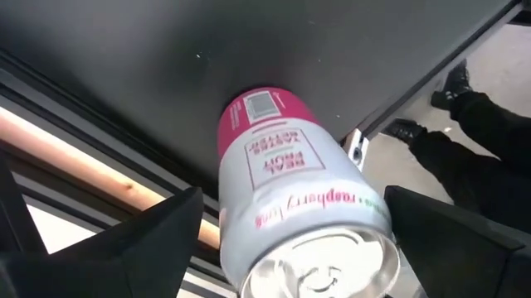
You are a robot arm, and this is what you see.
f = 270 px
1. Fingertips: closer than 1 cm to the red can near (286, 194)? (yes/no)
no
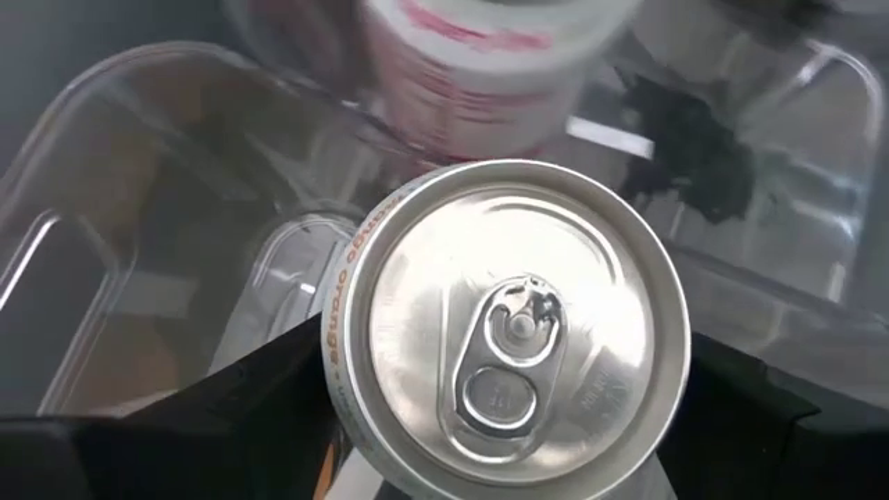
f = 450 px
2. Fingertips: closer than 9 cm to the orange-sided can near (507, 327)? (yes/no)
yes
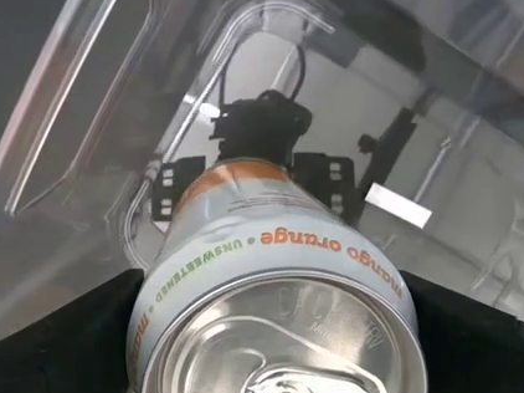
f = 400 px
3. Fingertips: closer than 2 cm to the orange can? (yes/no)
no
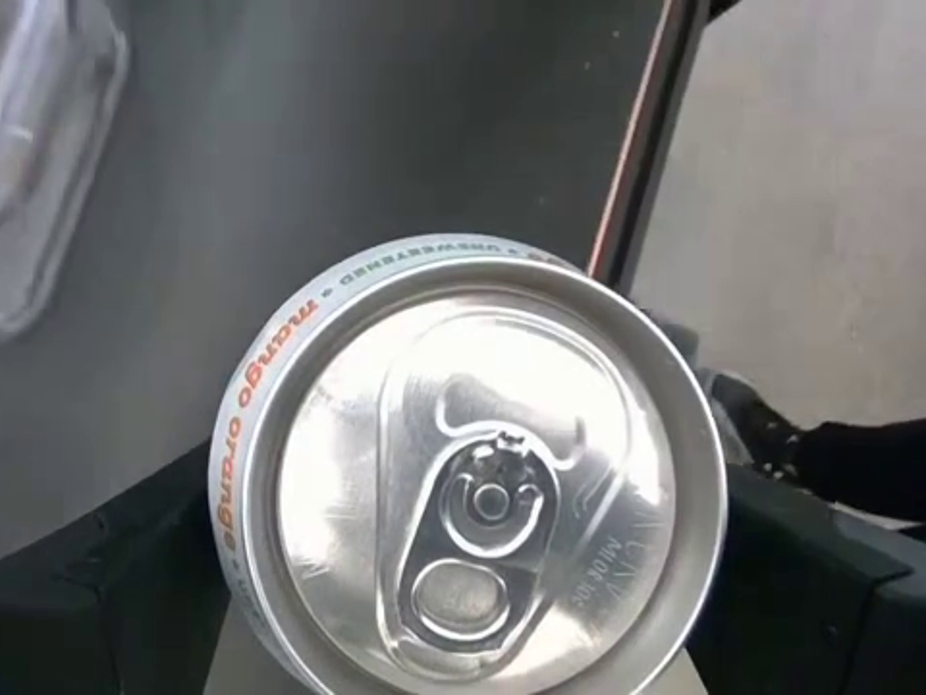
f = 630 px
4. Fingertips: closer than 9 cm to the held can near (471, 475)? (yes/no)
yes
